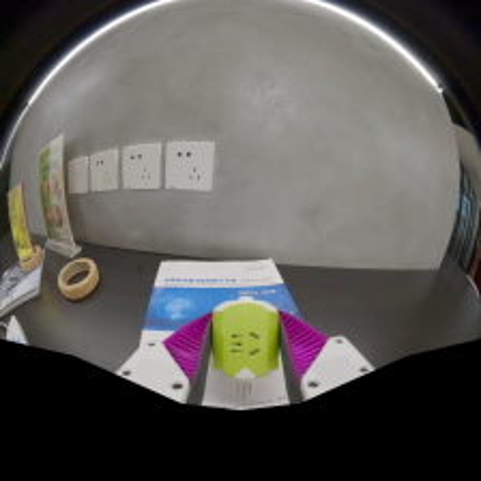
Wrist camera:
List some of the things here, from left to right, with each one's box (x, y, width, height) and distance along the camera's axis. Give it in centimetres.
white wall socket: [90, 150, 28, 41]; 29.4 cm
white wall socket: [122, 144, 39, 45]; 29.7 cm
blue and white book: [142, 260, 159, 150]; 26.5 cm
white wall socket: [165, 142, 50, 49]; 30.3 cm

